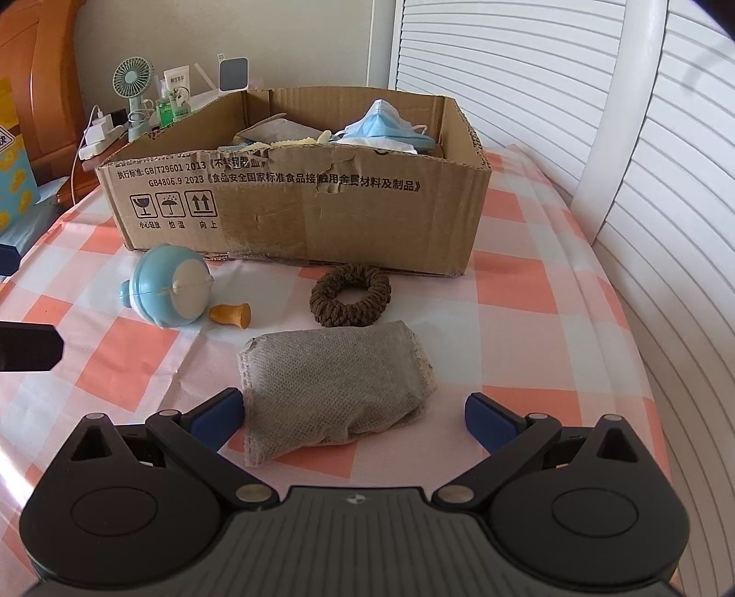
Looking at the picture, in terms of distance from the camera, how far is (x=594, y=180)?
0.923 ft

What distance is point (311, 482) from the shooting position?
13.1 cm

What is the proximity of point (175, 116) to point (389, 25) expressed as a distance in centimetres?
63.2

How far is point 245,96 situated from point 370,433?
405mm

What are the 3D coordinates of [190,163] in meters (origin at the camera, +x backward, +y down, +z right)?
(-0.169, -0.089, -0.097)

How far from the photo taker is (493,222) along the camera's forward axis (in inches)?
10.51

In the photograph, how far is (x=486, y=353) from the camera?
17.7 centimetres

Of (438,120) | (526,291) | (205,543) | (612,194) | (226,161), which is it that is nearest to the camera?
(205,543)

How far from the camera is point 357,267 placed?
8.00 inches

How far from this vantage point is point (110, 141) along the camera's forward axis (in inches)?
23.33

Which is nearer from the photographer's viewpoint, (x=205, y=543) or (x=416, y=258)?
(x=205, y=543)

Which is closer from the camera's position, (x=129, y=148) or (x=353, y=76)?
(x=129, y=148)

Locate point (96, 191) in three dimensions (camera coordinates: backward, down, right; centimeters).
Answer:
(-30.5, -15.1, -31.4)

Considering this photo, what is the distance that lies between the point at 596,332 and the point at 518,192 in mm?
189

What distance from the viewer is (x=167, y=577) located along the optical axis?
1.32 inches

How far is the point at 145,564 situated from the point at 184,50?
105.8 centimetres

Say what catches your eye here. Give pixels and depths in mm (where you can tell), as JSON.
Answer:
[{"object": "grey mesh fabric pouch", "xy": [336, 386]}, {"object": "open cardboard box", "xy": [302, 201], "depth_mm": 183}]

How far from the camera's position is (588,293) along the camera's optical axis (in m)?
0.213
